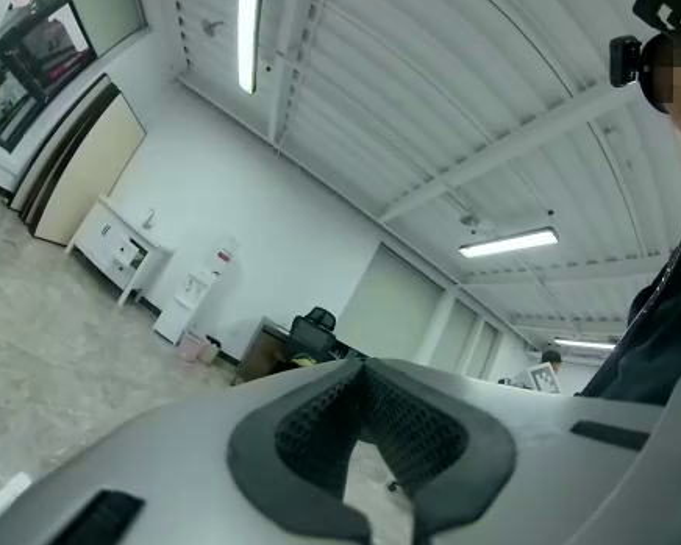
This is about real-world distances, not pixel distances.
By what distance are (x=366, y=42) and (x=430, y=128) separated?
3.116 feet

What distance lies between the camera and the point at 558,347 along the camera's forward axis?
399.5cm

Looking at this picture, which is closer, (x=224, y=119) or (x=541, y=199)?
(x=541, y=199)

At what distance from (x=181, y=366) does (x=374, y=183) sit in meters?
3.15

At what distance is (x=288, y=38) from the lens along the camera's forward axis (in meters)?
1.43

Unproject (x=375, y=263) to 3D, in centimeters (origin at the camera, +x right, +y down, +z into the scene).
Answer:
(56.2, -14.6, 376.8)

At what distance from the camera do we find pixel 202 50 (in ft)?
7.17

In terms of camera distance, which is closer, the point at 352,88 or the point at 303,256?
the point at 352,88

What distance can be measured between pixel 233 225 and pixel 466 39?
3201 millimetres

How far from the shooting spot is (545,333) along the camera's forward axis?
393.2cm

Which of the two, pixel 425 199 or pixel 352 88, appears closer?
pixel 352 88

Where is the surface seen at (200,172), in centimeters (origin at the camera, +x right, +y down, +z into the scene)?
(-199.2, -135.4, 293.3)

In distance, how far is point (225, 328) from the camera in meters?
2.98

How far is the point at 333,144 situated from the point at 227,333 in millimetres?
2821

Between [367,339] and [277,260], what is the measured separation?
1.83 meters

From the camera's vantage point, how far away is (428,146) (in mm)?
2053

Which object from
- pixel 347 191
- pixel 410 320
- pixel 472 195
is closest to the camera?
pixel 472 195

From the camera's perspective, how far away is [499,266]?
10.609 ft

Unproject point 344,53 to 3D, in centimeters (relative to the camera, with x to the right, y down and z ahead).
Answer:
(-0.7, -187.7, 155.7)

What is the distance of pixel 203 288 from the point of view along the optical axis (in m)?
2.51

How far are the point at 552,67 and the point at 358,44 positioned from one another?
1473 millimetres

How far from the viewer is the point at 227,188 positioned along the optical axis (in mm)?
3046

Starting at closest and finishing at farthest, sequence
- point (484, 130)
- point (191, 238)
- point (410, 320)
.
point (484, 130) → point (191, 238) → point (410, 320)
